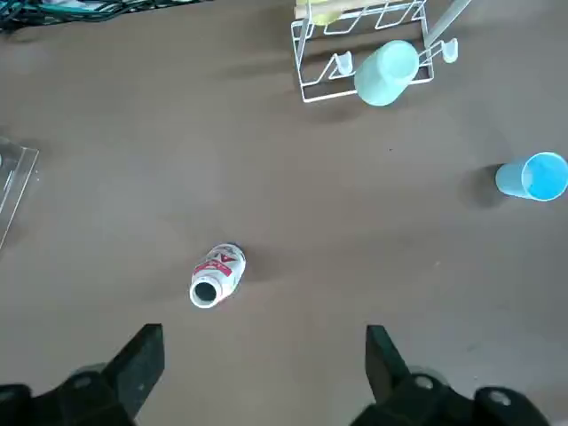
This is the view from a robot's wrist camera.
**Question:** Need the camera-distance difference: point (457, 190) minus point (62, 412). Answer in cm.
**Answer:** Approx. 52.9 centimeters.

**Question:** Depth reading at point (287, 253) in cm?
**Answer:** Approx. 61.6 centimeters.

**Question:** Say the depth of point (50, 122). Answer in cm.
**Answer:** Approx. 58.4 centimeters.

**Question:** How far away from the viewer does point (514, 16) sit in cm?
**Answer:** Approx. 59.5 centimeters.

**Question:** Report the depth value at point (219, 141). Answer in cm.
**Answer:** Approx. 59.6 centimeters.

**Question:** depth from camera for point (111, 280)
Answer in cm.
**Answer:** Approx. 60.9 centimeters.

